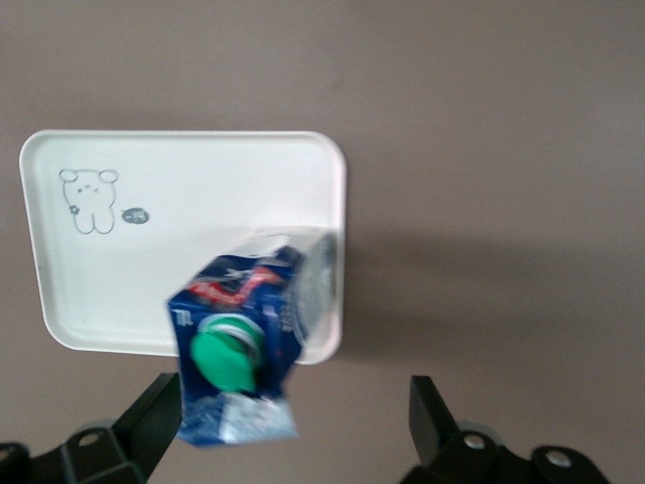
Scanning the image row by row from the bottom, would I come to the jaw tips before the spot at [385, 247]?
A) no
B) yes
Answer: B)
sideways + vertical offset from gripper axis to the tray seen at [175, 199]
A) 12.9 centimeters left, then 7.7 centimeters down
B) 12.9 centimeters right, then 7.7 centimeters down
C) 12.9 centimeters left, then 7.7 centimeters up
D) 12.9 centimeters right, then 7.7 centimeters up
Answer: C)
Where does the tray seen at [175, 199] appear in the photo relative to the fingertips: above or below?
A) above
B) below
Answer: A)
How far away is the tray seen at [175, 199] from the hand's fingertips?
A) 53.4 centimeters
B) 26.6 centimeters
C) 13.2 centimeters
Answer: B)
